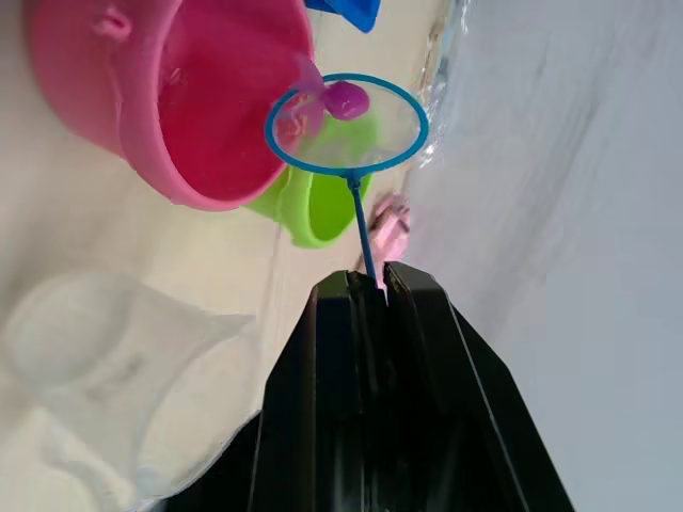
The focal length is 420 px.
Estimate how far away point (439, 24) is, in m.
0.641
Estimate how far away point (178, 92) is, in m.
0.233
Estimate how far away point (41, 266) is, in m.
0.235
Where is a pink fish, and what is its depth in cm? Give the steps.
Location: (348, 99)
Endpoints: (306, 132), (333, 83)
Apparent size = √((333 - 306)² + (132 - 83)²) = 56 px
Physical size ≈ 3.0 cm
Distance = focal length · physical size / apparent size = 420 · 3.0 / 56 = 22.5 cm
